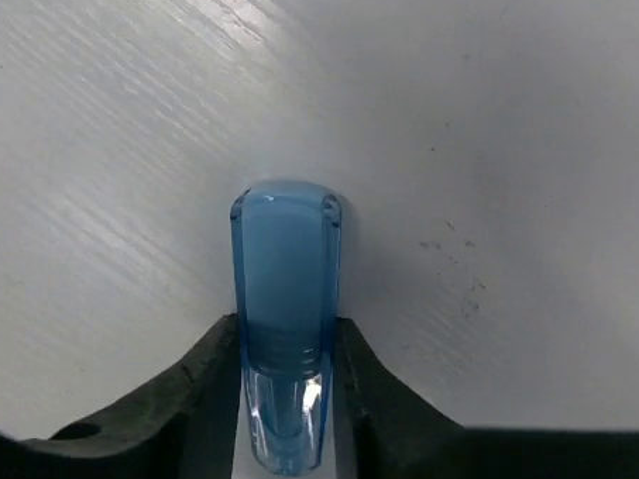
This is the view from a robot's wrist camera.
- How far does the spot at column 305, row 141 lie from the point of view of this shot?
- Roughly 134 mm from the viewpoint.
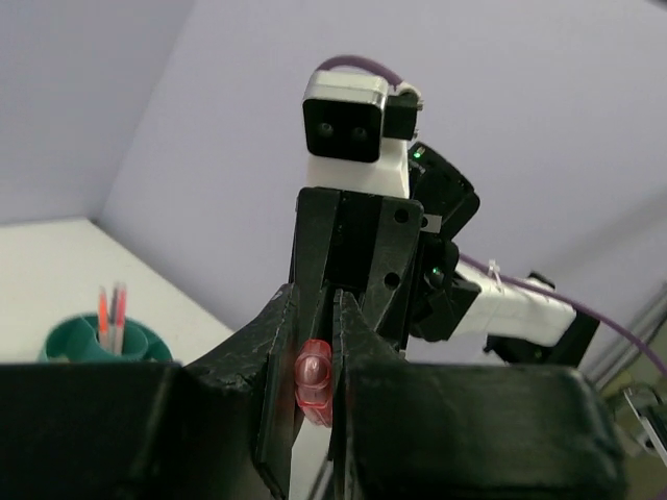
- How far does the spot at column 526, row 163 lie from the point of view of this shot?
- Roughly 685 mm from the viewpoint.
